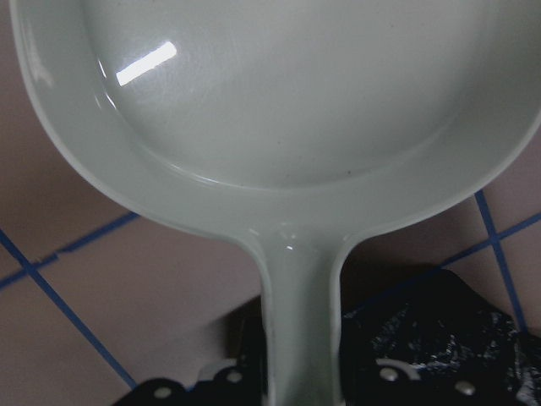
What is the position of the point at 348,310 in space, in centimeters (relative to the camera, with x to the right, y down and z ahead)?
(9.5, 13.4, 48.8)

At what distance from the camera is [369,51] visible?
199 millimetres

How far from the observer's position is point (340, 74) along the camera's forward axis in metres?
0.202

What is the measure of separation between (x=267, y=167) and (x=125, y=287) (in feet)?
1.035

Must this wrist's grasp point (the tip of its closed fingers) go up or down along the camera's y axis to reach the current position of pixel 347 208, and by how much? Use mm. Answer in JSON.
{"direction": "up", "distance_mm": 55}

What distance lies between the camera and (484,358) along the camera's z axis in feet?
1.226

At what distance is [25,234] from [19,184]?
56 millimetres

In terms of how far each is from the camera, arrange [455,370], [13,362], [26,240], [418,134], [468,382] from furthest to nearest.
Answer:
[13,362] → [26,240] → [455,370] → [418,134] → [468,382]

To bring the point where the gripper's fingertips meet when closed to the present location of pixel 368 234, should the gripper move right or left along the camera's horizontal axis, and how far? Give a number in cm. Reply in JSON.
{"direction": "right", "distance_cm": 2.5}

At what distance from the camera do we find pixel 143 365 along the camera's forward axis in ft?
1.603

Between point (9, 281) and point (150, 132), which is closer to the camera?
point (150, 132)

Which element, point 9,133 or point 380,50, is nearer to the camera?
point 380,50

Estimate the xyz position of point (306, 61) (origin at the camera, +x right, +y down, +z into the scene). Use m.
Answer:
(0.018, -0.073, 0.203)

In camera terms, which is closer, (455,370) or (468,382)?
(468,382)

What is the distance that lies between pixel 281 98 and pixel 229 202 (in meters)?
0.063

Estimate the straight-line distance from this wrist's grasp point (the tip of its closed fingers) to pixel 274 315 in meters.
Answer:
0.026

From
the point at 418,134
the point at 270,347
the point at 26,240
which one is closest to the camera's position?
the point at 270,347

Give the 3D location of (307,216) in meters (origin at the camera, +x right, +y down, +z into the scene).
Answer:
(0.015, 0.006, 0.171)

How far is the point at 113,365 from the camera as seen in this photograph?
484 mm

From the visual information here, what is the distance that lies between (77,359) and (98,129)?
1.329 feet

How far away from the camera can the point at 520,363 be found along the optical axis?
396 mm

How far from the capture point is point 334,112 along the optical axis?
0.204 m

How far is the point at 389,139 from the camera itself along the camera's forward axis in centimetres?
20.1

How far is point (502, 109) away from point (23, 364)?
1.818 feet

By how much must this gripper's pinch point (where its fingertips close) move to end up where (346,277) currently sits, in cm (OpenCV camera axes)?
(7.7, 3.2, 31.2)

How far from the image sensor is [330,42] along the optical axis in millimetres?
201

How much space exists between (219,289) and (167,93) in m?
0.304
